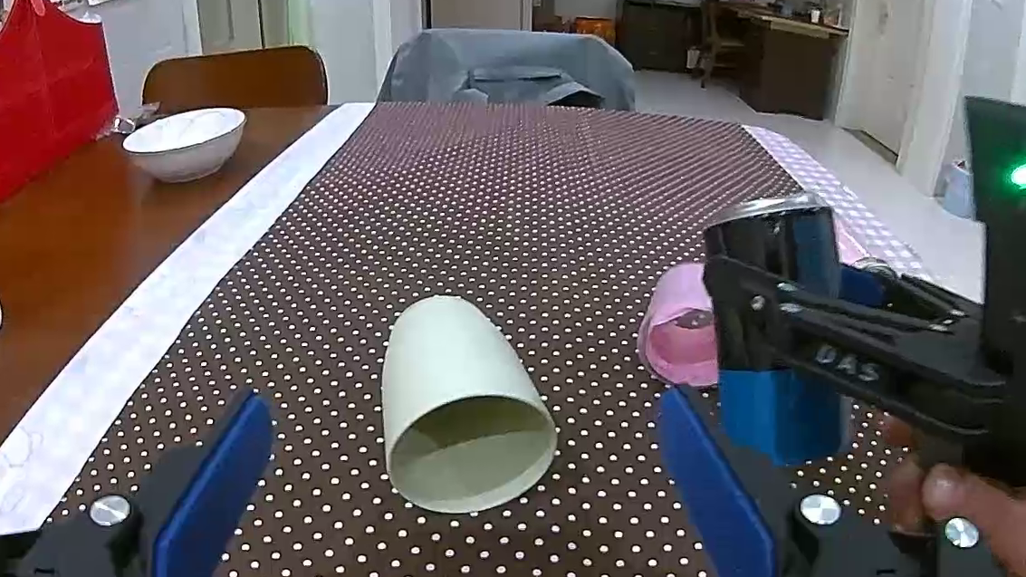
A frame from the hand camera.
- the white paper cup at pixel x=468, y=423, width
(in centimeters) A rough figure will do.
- Looks like 7cm.
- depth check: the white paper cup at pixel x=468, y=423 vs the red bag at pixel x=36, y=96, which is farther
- Probably the red bag.
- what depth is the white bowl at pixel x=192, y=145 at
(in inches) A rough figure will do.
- The white bowl at pixel x=192, y=145 sits about 23in away.
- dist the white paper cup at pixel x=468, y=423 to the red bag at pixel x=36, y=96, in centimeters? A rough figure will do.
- They're about 84cm apart.
